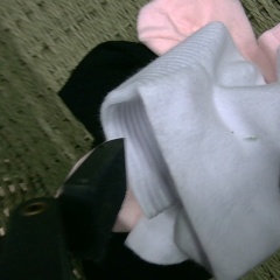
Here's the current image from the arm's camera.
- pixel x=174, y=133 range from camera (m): 0.084
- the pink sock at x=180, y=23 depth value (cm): 16.6
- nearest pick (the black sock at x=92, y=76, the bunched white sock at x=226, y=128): bunched white sock
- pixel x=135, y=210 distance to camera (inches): 5.9
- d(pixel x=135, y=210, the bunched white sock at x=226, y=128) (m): 0.085
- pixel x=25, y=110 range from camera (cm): 19.1
